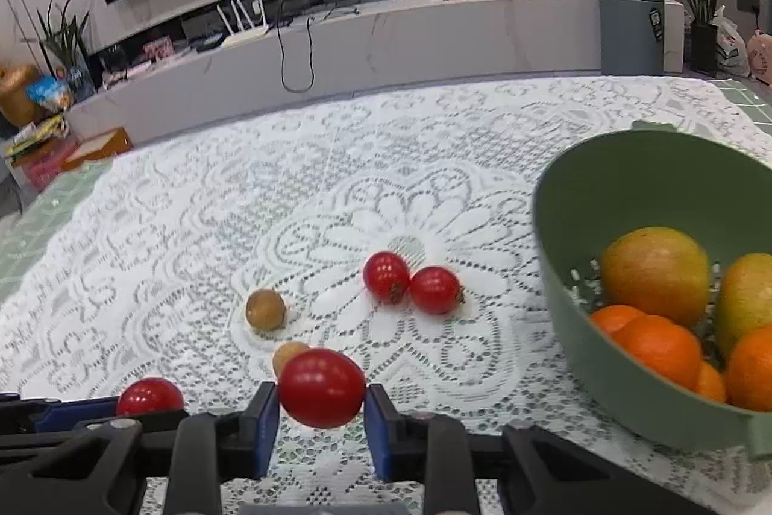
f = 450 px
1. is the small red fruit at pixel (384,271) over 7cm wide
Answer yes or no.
No.
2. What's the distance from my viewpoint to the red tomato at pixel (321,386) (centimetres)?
~14cm.
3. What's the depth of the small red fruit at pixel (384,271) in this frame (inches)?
~11in.
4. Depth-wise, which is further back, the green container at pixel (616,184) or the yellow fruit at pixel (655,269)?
The green container.
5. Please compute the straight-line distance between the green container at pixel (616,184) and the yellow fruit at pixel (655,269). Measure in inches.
~3in.
